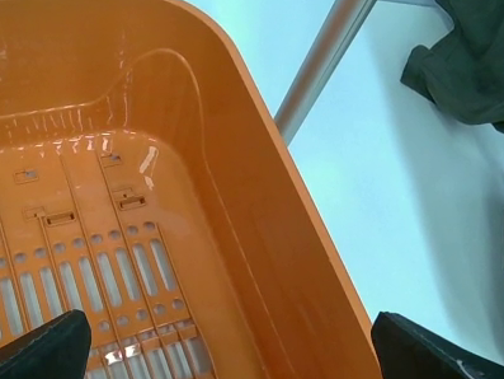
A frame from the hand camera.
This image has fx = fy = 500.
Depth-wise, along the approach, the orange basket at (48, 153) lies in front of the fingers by 28.2 centimetres.
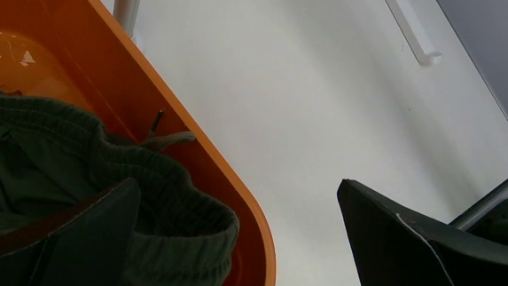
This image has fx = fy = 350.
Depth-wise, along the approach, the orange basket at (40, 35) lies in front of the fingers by 23.0 centimetres.
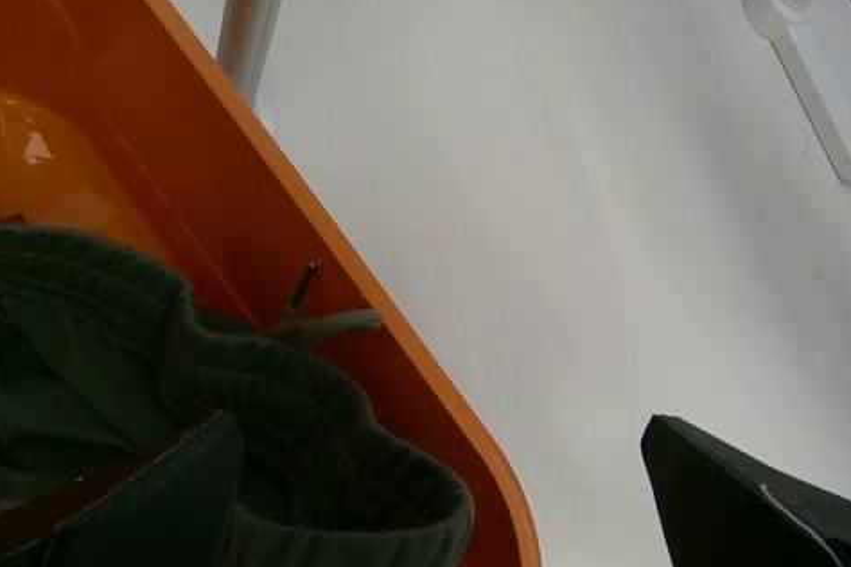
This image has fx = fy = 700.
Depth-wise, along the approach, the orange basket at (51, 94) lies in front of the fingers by 23.6 centimetres.
